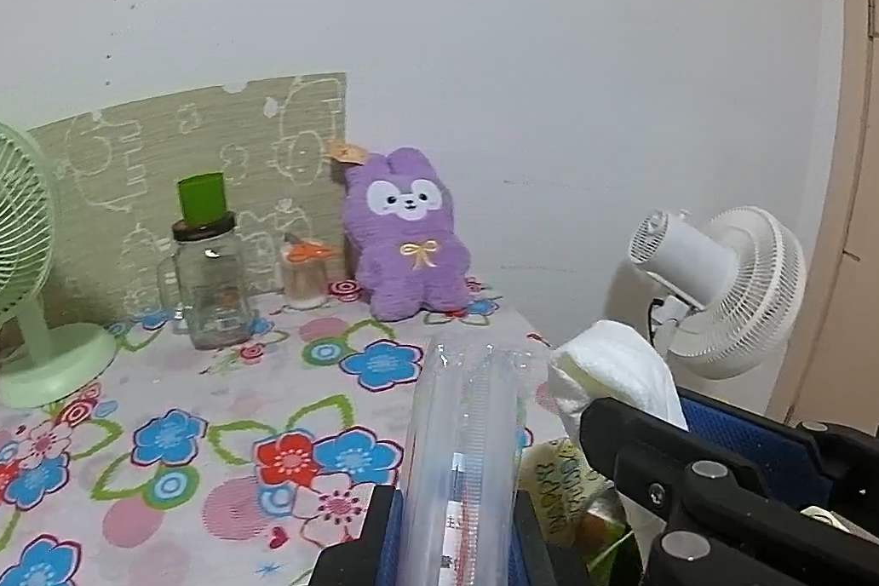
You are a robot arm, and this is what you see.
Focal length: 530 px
- Which of the two, the white towel @ x=608, y=360 or the purple plush bunny @ x=399, y=210, is further from the camera?
= purple plush bunny
- the purple plush bunny @ x=399, y=210 how wide
Give it in millimeters. Roughly is fine. Leave out the unit.
= 122
- Find the real distance, not the image one, between the green lid @ x=201, y=192 and the purple plush bunny @ x=399, y=210. Give it in millimeters. Roughly is fine. Leave out the unit.
= 231
- Give me the range from the camera to the green lid @ x=201, y=192. Give it in millimeters. Roughly is fine. Leave out the unit.
= 482
